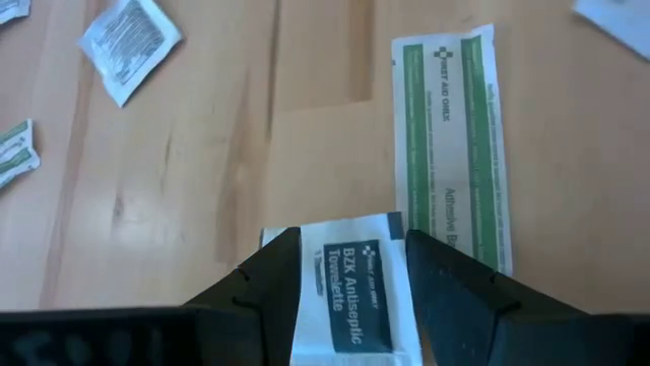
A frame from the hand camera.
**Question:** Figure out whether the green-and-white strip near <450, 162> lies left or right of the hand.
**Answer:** right

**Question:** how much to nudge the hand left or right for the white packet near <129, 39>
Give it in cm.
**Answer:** 11.8 to the left

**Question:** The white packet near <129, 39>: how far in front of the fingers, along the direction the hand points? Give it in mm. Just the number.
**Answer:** 97

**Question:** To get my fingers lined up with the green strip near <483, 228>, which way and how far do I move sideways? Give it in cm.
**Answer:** 3.9 to the right

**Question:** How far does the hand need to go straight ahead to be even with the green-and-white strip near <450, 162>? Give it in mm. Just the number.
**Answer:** 9

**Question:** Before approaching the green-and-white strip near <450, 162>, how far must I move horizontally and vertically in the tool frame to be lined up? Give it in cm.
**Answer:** 3.1 to the right / 2.5 up

